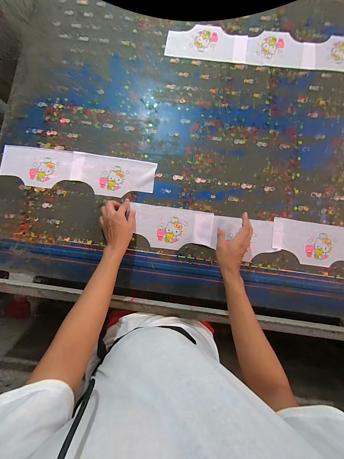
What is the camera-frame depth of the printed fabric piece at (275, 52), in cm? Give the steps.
Opposite edges: (246, 47), (316, 52)
Real span across the view ≈ 24.8 cm
Span in pixels = √((316 − 246)² + (52 − 47)²) = 70 px
Focal length ≈ 190 px
Distance = focal length × real span ÷ span in pixels = 190 × 24.8 ÷ 70 = 67.3 cm
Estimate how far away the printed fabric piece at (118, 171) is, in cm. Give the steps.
Opposite edges: (70, 171), (153, 182)
Real span across the view ≈ 28.0 cm
Span in pixels = √((153 − 70)² + (182 − 171)²) = 84 px
Distance = focal length × real span ÷ span in pixels = 190 × 28.0 ÷ 84 = 63.3 cm
